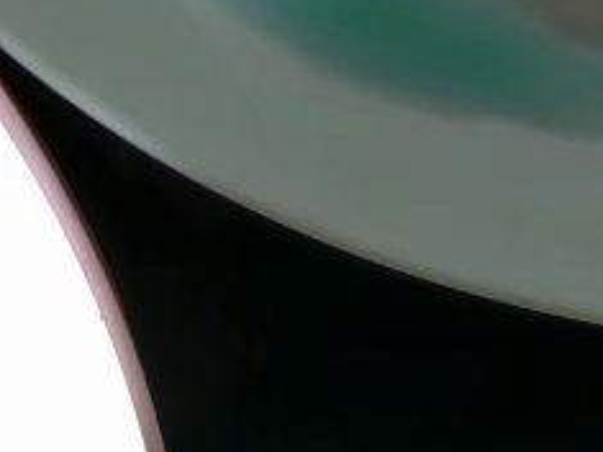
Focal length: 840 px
1. How far away from the viewer does the point at (252, 163) sit?
I'd say 8.5 centimetres.
2. Let me know whether the point at (26, 378) is farther from the camera than 4 centimetres.
Yes
3. how far the point at (514, 211) from the point at (239, 52)
Approximately 3.2 centimetres.
4. Looking at this photo, what's the depth of the point at (514, 211)?
Close to 8.7 centimetres.
5. Distance from the point at (327, 173) to the point at (26, 378)?
Estimated: 4.2 centimetres.
6. dist the point at (26, 327) to the point at (16, 191)?
About 1.6 centimetres, straight-line.
7. Guess how far the point at (16, 191) is from the lens.
9.1 centimetres or so.
8. If I'm looking through this camera, how far away is the point at (327, 173)?
Approximately 8.7 centimetres.
